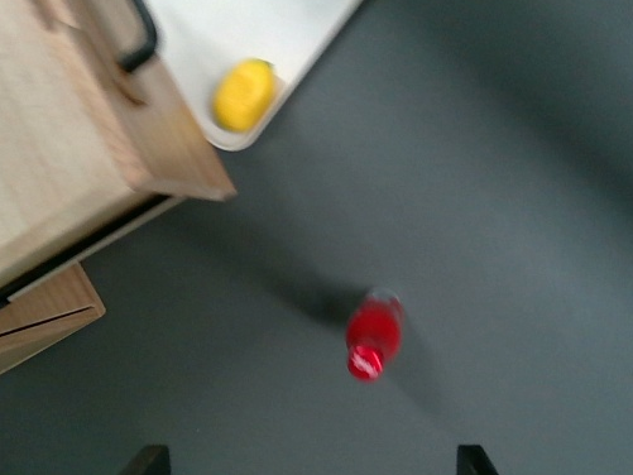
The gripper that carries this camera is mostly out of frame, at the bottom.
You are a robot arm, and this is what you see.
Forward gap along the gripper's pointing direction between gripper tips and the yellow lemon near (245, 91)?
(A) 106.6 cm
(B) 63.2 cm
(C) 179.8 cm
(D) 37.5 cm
D
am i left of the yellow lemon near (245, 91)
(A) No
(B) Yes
A
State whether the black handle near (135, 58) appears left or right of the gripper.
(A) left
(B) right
A
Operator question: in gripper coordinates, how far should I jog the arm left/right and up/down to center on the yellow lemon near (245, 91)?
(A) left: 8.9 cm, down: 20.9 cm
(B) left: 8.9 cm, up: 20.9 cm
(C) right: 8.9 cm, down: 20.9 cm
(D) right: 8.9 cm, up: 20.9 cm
B
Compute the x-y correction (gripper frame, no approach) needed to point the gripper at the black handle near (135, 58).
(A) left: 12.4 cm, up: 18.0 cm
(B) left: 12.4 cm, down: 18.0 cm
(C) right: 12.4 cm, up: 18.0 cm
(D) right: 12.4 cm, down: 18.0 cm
A
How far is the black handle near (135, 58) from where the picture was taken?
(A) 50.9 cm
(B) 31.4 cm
B
